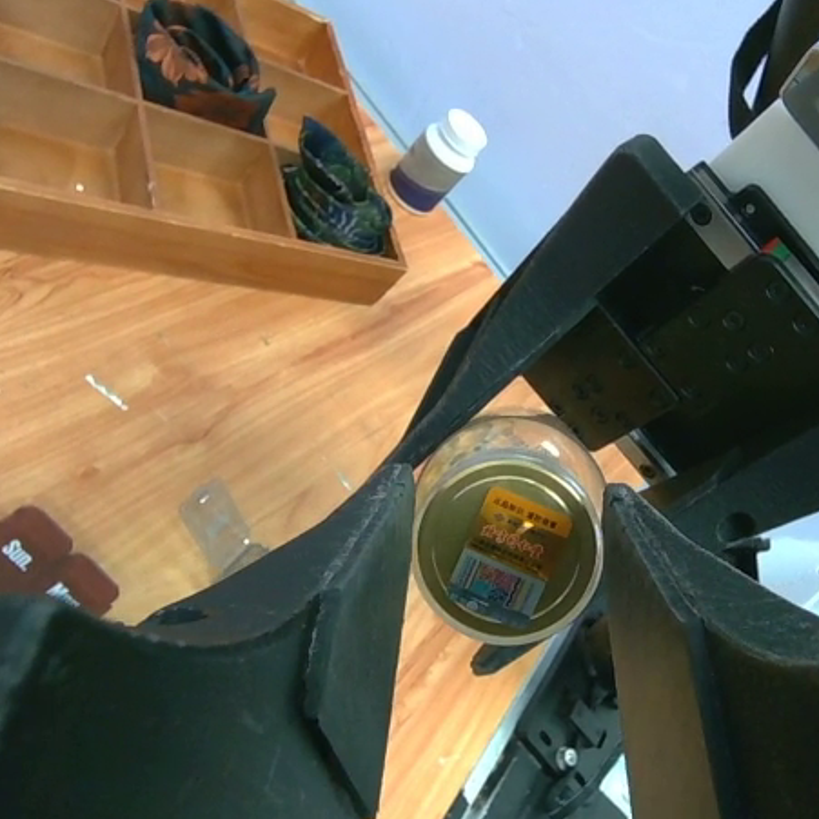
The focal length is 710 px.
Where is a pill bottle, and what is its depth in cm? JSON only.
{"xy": [507, 534], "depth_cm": 14.4}
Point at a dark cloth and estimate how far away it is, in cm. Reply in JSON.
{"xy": [197, 64], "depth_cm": 46.2}
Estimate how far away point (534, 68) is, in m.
0.675
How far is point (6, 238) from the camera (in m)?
0.366
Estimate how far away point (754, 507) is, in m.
0.176
